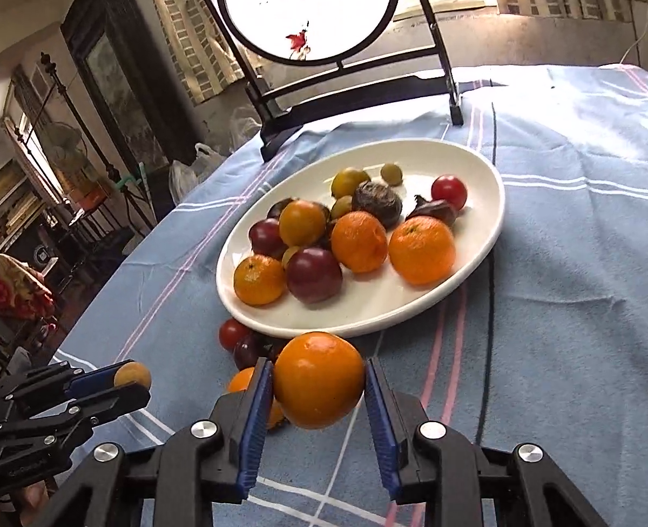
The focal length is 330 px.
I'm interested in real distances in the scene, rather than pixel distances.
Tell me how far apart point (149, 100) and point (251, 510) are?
173.9 cm

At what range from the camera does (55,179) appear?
2.536 m

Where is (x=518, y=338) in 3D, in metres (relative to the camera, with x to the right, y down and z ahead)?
(0.115, 0.042, 0.169)

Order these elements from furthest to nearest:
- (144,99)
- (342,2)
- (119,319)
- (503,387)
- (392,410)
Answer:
(144,99) > (342,2) > (119,319) > (503,387) > (392,410)

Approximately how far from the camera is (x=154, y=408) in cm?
23.6

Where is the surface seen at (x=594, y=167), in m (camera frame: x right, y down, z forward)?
(0.273, -0.102, 0.244)

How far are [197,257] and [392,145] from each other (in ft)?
0.890

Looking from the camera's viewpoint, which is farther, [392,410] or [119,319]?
[119,319]

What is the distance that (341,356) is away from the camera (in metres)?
0.107

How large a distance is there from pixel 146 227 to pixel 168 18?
1.654 m

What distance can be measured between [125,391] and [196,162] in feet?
4.552

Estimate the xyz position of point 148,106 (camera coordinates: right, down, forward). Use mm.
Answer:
(-876, -806, 1373)

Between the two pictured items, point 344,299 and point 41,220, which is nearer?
point 344,299

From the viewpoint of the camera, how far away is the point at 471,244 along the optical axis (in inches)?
8.83

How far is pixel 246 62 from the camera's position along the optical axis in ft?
1.751

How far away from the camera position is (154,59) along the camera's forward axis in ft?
4.264

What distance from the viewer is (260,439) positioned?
3.34 inches

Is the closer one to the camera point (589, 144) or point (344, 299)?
point (344, 299)

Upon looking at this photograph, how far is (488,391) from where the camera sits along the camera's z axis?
0.155 metres

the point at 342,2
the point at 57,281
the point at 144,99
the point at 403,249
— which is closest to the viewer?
the point at 403,249

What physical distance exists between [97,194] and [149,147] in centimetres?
120.8

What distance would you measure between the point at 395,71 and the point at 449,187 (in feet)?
3.468

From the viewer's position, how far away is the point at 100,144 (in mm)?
1751
